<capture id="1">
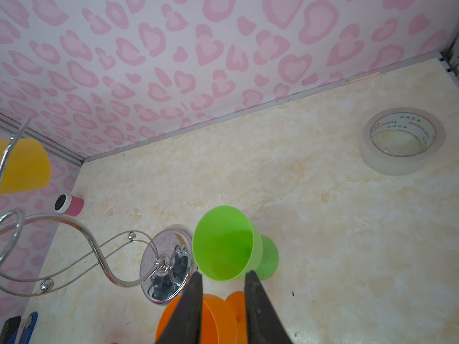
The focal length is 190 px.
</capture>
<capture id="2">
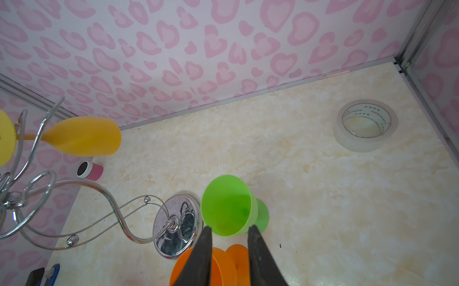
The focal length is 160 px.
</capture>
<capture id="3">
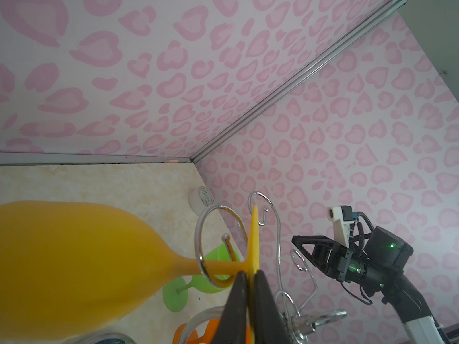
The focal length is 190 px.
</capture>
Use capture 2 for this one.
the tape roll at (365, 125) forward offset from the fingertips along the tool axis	279 mm
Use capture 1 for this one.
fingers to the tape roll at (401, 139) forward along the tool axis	267 mm
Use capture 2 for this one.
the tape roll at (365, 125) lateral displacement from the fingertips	317 mm to the right
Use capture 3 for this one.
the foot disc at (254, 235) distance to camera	127 mm
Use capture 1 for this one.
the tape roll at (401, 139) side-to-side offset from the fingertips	326 mm to the right
